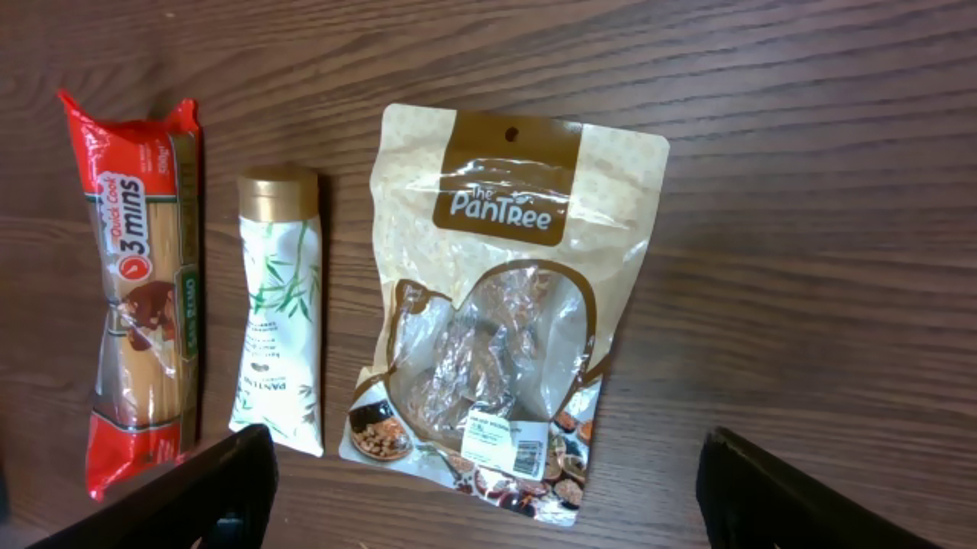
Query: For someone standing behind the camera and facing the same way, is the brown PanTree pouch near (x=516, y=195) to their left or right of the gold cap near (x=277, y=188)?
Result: Right.
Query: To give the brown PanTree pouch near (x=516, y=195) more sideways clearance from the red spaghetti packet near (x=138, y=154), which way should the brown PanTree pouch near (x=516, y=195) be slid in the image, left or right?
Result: Right.
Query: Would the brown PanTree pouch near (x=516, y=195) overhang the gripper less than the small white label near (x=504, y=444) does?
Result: No.
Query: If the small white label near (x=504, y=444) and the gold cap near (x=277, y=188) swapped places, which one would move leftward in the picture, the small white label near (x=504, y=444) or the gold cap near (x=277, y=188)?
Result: The small white label.
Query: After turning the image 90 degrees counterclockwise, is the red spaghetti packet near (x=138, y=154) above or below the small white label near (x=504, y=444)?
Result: Below.
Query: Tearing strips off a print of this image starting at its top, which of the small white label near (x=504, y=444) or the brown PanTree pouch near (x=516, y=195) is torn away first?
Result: The brown PanTree pouch.
